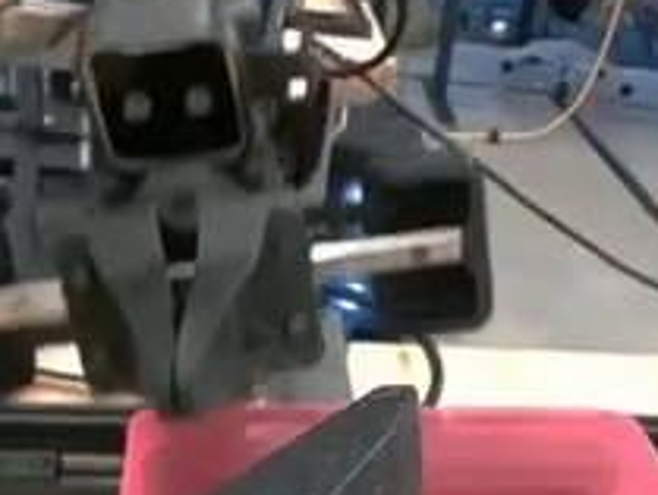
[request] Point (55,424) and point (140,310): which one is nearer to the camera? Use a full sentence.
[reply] Out of point (55,424) and point (140,310), closest to the camera is point (140,310).
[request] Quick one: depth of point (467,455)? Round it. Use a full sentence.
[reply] In this image, the depth of point (467,455) is roughly 54 centimetres.
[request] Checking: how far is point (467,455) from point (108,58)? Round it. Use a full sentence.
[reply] A straight line from point (467,455) to point (108,58) would be 29 centimetres long.
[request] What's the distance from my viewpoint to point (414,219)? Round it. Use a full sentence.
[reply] Measured from the camera, point (414,219) is 36 centimetres away.
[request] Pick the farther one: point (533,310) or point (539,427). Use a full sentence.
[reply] In terms of distance to the camera, between point (533,310) and point (539,427) the larger belongs to point (533,310).
